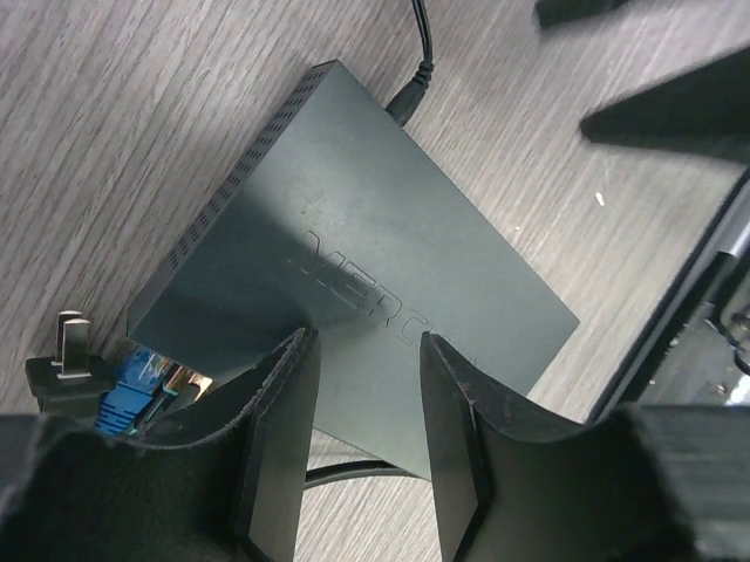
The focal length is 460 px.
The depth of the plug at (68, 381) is 5 inches.
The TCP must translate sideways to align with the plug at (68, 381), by 3 inches left.
